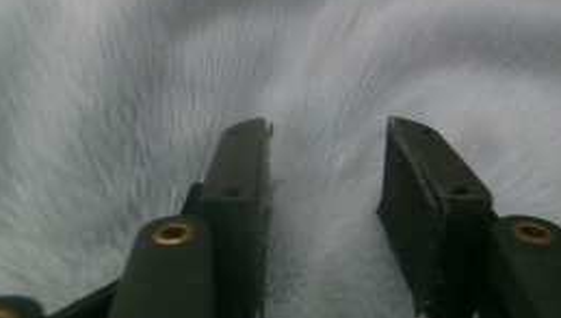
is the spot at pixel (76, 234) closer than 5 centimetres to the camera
No.
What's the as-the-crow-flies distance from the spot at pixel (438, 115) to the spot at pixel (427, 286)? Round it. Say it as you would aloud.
Ten centimetres.
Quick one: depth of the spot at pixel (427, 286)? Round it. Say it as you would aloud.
Eight centimetres.
